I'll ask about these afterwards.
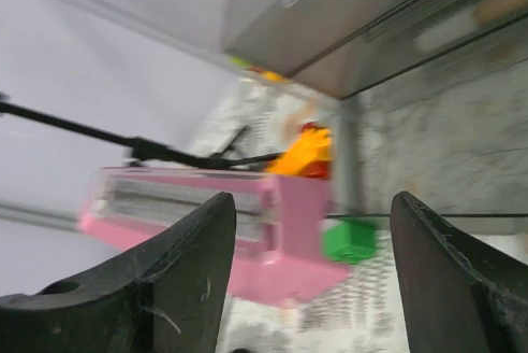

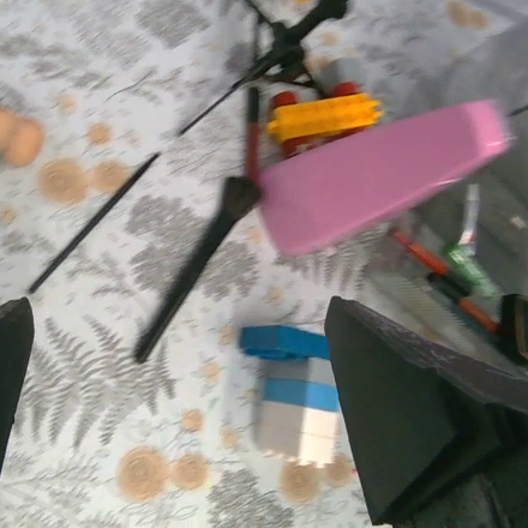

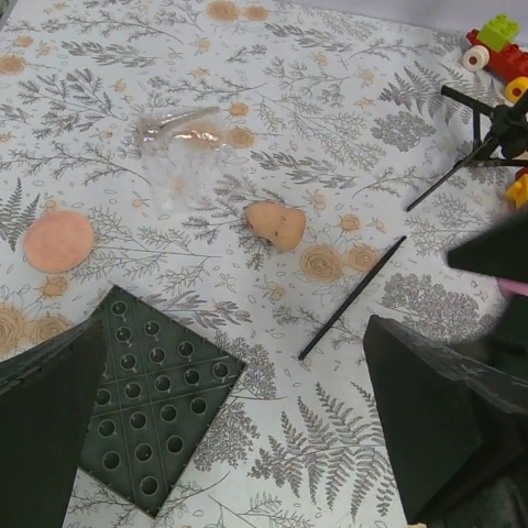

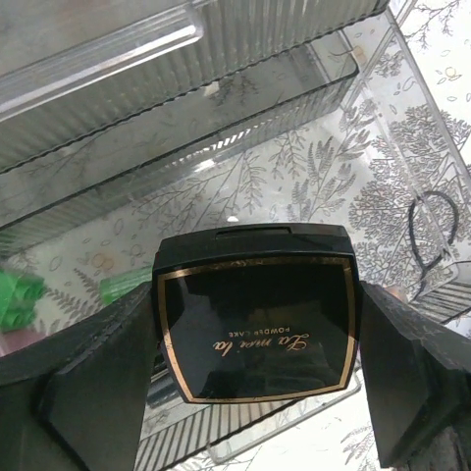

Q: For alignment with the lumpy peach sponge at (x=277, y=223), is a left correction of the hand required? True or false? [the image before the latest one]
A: False
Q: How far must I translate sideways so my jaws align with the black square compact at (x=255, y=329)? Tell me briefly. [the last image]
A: 3 mm left or so.
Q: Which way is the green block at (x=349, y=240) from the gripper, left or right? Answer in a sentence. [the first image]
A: That's right.
